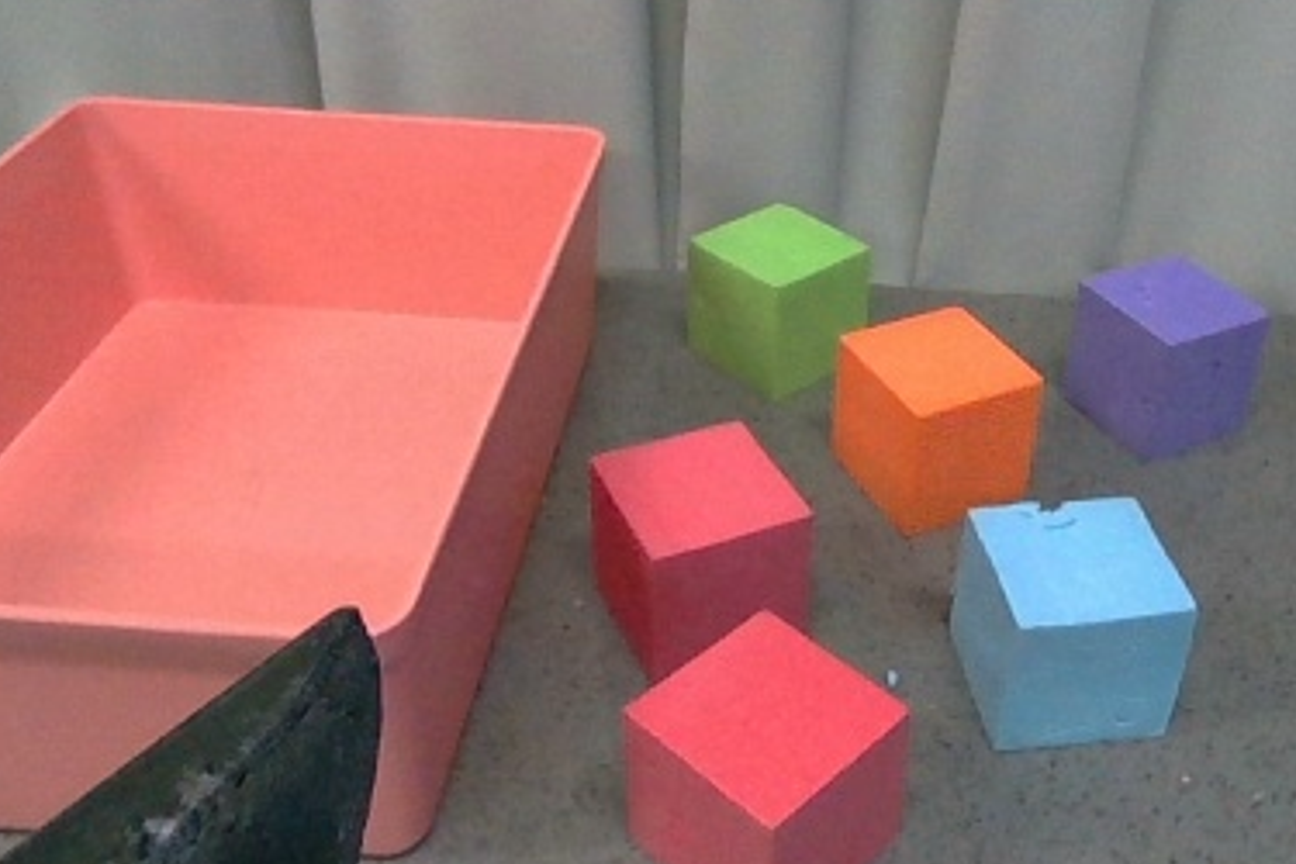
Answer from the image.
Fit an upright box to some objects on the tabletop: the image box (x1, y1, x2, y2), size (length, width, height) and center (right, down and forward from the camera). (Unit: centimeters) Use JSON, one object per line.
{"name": "light blue cube", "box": [950, 498, 1199, 750], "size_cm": [6.8, 5.4, 6.0], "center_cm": [13.8, 7.0, 45.7]}

